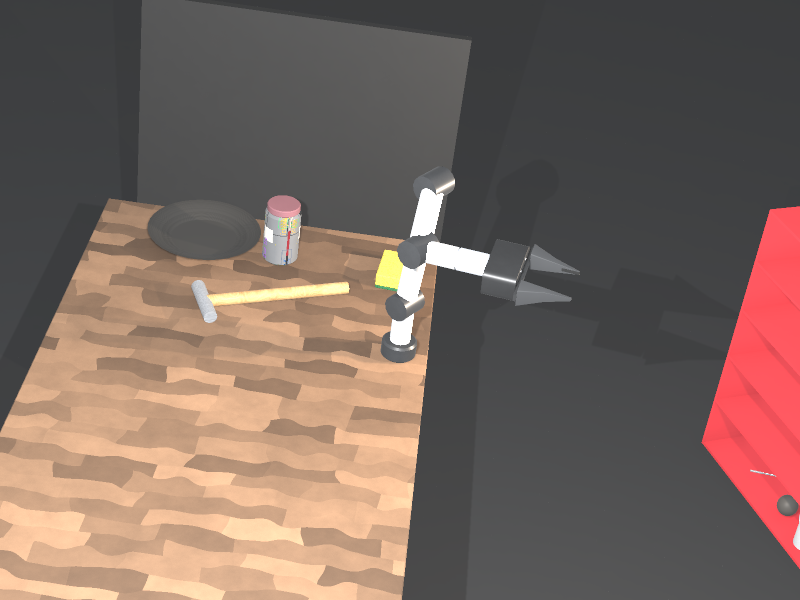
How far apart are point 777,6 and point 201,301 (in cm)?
484.4

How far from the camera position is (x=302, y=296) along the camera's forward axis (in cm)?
308.5

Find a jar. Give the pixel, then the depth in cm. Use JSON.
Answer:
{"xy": [281, 230], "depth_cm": 313.1}

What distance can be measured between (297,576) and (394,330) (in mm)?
631

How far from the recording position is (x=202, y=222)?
3281 millimetres

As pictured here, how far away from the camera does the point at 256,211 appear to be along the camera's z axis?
3.72 metres

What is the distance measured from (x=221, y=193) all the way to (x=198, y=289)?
70.7 cm

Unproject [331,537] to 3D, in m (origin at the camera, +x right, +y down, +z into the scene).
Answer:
(-0.113, 0.392, 2.538)

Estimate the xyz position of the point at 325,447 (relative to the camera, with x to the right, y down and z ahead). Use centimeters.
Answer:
(-13.2, 26.1, 272.5)

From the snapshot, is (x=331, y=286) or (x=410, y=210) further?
(x=410, y=210)

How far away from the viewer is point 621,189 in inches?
217.70

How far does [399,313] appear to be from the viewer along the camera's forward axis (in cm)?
289.3

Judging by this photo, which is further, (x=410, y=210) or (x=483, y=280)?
(x=410, y=210)

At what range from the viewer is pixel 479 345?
4634 millimetres

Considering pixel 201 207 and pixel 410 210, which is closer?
pixel 201 207

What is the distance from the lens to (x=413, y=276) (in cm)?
285.0

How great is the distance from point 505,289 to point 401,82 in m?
1.02

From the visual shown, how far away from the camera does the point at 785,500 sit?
13.480 ft
